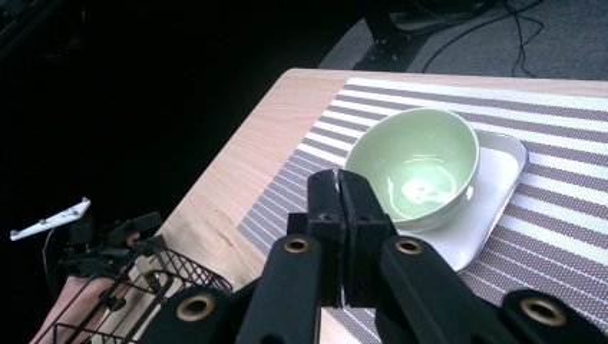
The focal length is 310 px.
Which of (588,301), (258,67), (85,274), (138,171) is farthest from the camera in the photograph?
(258,67)

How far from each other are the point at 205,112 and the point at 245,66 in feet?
0.825

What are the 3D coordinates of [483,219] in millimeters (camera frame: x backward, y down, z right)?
(-276, 43, 161)

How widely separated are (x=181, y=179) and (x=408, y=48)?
4.186 ft

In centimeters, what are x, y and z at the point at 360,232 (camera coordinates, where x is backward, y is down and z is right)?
(-7.5, 1.5, 1.4)

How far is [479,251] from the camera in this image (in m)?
0.254

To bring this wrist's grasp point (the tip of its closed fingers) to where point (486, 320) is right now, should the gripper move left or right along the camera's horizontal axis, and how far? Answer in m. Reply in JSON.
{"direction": "right", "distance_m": 0.020}

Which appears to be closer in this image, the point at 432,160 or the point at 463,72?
the point at 432,160

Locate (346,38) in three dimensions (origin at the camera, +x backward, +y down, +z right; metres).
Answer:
(-1.822, -0.784, 0.250)

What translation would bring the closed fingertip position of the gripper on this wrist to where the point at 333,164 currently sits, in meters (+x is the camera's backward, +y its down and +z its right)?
(-0.313, -0.017, 0.032)

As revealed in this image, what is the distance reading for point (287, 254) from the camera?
0.067m

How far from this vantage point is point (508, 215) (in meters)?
0.270

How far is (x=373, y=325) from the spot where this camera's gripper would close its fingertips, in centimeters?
22.0

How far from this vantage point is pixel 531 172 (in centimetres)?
27.9

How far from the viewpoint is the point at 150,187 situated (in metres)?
1.149

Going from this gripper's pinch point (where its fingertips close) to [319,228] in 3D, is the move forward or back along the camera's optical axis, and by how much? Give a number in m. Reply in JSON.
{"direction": "back", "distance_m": 0.035}

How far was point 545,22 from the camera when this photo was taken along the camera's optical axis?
4.099 feet

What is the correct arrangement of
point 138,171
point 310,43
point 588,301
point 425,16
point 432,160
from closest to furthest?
point 588,301 → point 432,160 → point 138,171 → point 310,43 → point 425,16

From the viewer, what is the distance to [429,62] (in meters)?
1.483

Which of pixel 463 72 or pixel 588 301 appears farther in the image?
pixel 463 72

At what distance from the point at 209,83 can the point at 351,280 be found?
1223 millimetres

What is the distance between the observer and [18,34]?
804 mm

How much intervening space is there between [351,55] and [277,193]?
1.548 metres

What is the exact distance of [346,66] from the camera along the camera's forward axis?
70.85 inches

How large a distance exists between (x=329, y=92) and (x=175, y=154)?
83.6 cm

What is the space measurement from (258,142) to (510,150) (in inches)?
15.22

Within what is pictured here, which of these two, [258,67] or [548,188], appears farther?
[258,67]
